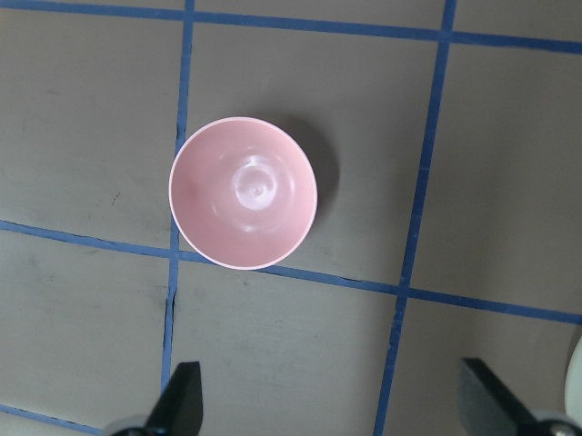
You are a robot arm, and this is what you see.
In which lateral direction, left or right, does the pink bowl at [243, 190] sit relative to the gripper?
left
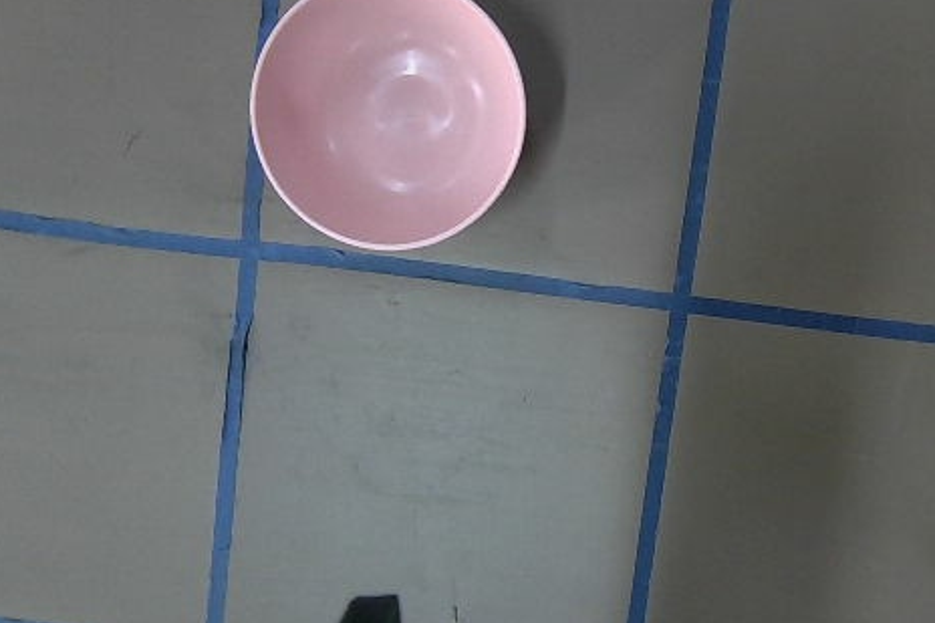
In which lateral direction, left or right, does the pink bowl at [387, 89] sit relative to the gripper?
left
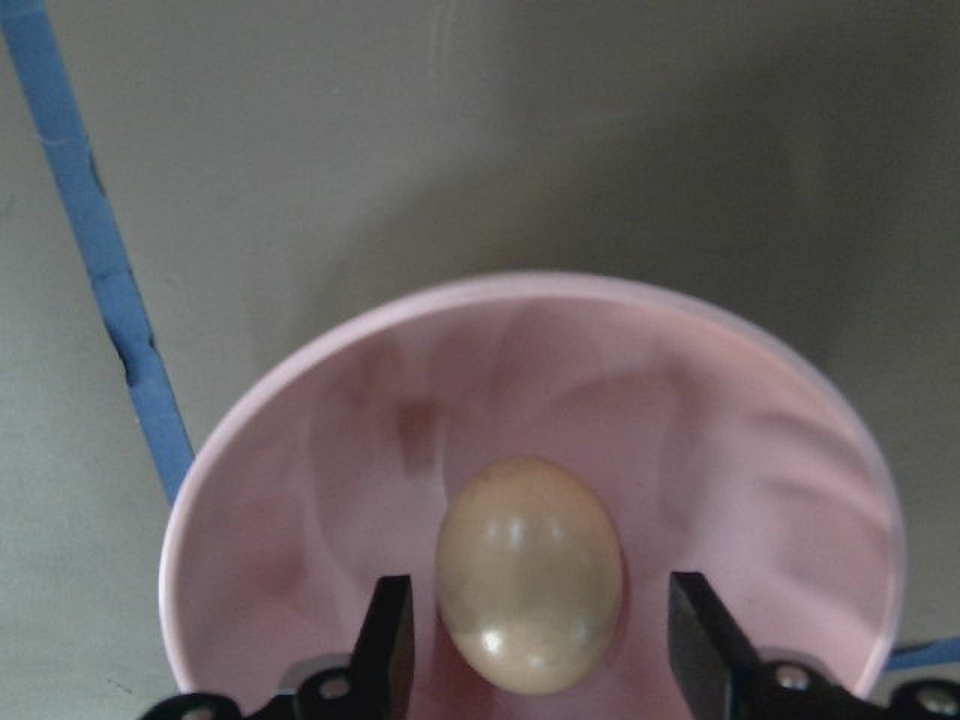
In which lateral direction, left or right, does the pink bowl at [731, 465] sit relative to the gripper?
right
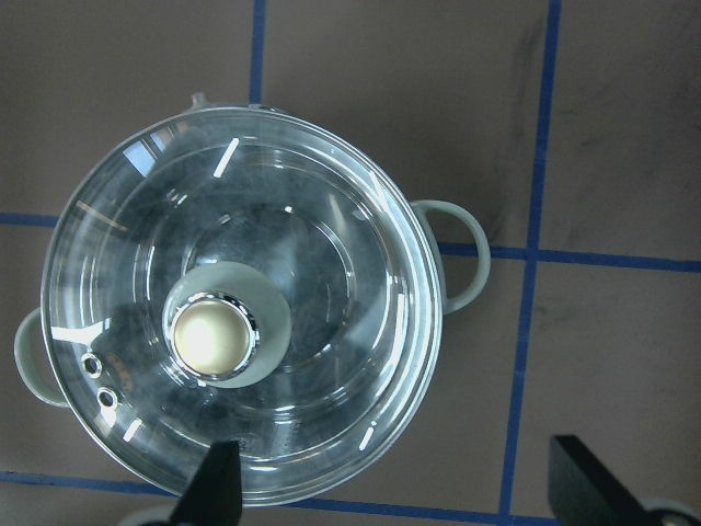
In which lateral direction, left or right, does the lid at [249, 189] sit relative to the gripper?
left
